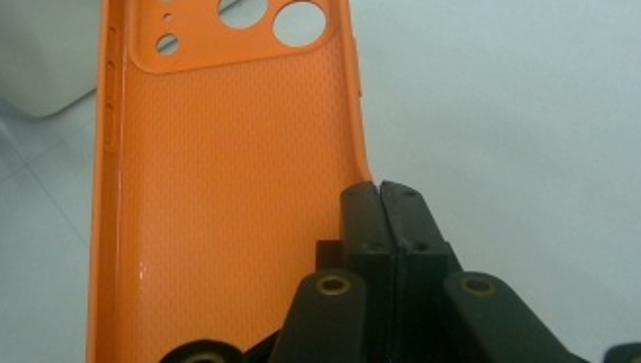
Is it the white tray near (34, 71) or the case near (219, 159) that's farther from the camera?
white tray
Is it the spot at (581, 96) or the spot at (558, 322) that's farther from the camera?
spot at (581, 96)
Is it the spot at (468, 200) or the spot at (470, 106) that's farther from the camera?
spot at (470, 106)
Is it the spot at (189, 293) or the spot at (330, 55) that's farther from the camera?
spot at (330, 55)
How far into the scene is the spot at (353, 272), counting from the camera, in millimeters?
72
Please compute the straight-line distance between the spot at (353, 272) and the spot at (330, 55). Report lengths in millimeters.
73
